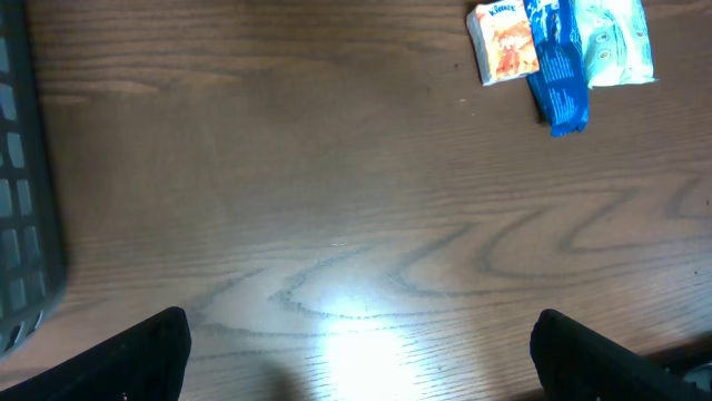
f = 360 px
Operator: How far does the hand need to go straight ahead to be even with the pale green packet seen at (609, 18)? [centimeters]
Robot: 34.9 cm ahead.
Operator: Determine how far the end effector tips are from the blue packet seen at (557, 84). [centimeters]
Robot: 37.1 cm away.
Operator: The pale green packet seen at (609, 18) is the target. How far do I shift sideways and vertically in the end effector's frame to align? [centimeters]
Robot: Go 26.2 cm to the right and 8.0 cm up.
